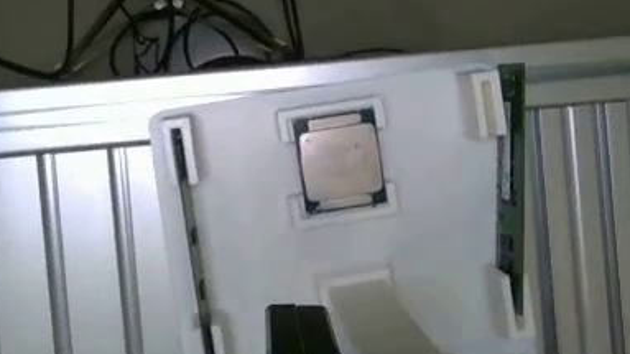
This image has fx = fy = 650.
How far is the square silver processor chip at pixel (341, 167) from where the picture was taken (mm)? About 348 mm.
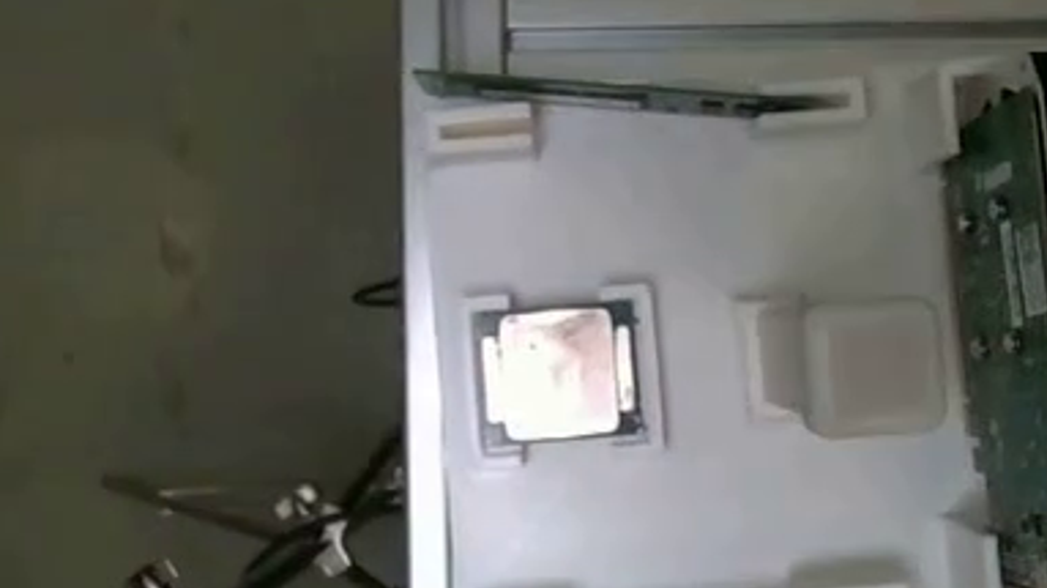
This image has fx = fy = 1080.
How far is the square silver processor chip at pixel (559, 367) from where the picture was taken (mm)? About 357 mm.
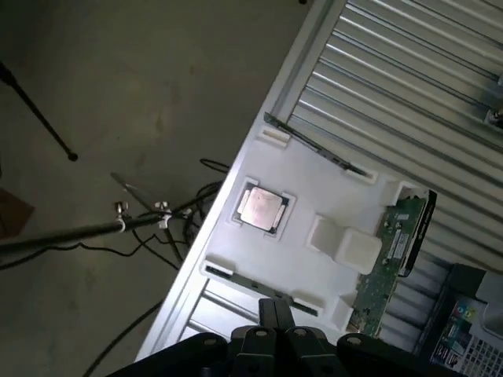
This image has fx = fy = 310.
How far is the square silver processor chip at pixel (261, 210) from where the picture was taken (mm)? About 356 mm.
